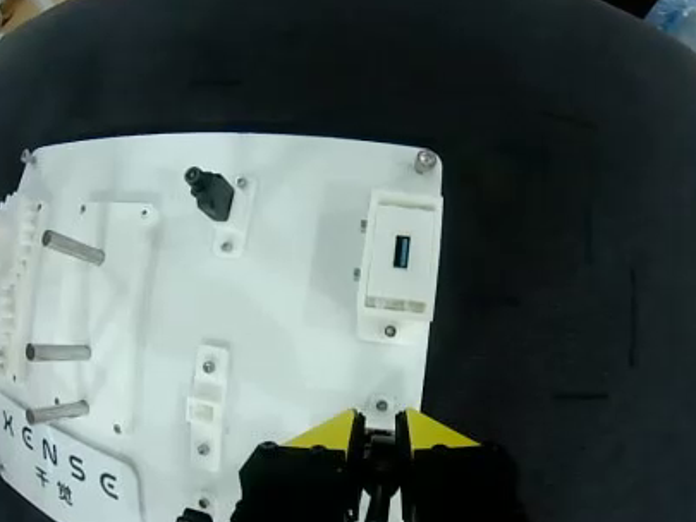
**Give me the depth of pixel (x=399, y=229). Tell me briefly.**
Approximately 13.5 cm.

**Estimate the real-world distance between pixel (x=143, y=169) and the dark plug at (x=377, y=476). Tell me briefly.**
Straight line: 18.6 cm.

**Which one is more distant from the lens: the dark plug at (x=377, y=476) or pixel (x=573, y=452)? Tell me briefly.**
Farther: pixel (x=573, y=452)

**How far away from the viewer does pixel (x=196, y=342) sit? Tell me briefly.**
It's roughly 15.2 cm from the lens.

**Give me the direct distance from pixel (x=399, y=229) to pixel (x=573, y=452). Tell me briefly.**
approx 13.7 cm

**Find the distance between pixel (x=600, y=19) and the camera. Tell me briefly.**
The camera is 19.2 cm from pixel (x=600, y=19).

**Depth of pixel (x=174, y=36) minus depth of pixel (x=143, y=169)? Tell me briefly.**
3.4 cm.

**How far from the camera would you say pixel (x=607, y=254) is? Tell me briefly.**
Close to 15.2 cm.

